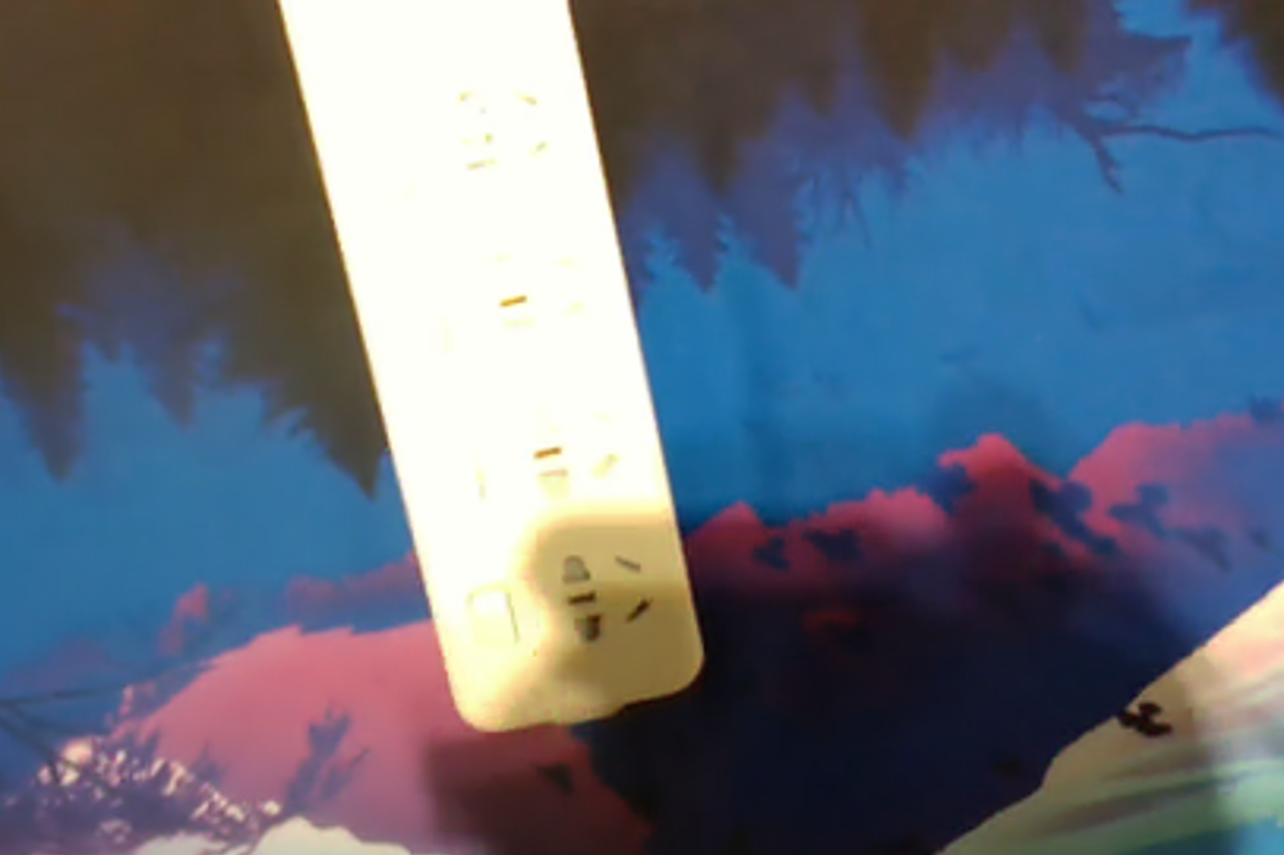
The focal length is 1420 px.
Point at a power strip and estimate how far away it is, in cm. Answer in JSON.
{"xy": [446, 96], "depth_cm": 37.1}
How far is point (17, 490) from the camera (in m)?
0.418
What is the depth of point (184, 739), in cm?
43.2
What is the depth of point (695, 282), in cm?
40.5
